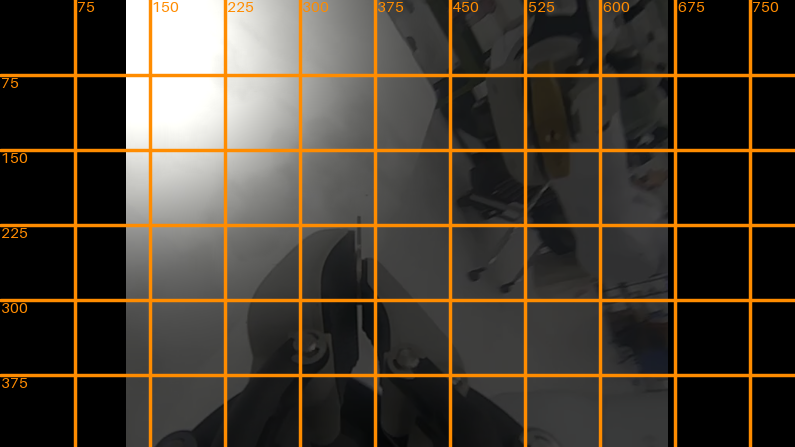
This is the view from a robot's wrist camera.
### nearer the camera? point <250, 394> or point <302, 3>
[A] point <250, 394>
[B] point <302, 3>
[A]

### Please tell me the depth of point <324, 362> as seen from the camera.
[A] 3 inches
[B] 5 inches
[A]

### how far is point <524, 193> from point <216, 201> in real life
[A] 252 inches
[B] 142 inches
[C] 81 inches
[C]

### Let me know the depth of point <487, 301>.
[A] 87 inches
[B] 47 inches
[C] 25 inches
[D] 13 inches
[A]

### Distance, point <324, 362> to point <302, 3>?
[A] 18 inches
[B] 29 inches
[A]

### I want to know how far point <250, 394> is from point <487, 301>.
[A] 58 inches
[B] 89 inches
[B]

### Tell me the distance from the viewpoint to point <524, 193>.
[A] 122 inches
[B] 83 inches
[B]

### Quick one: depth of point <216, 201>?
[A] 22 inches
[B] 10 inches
[B]

